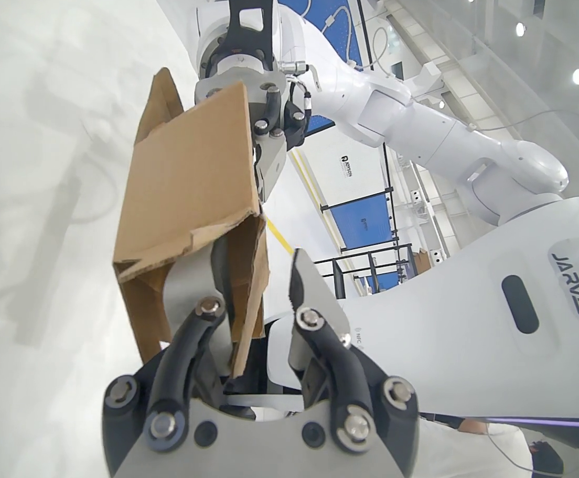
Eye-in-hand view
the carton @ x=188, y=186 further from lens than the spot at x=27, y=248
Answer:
no
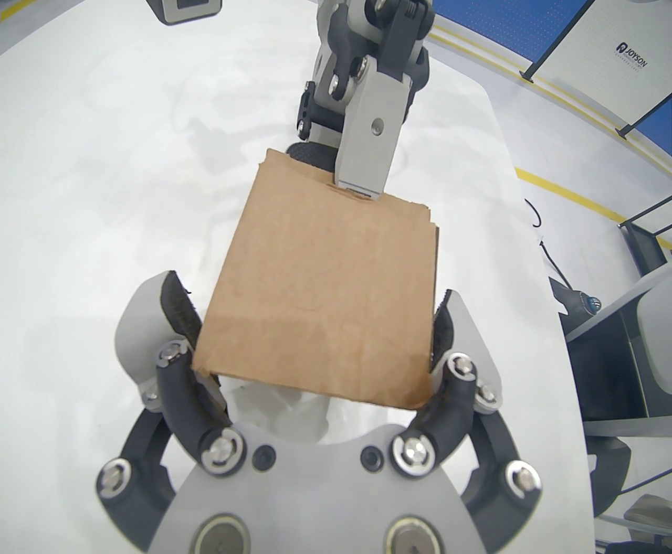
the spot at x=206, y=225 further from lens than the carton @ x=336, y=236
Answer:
yes
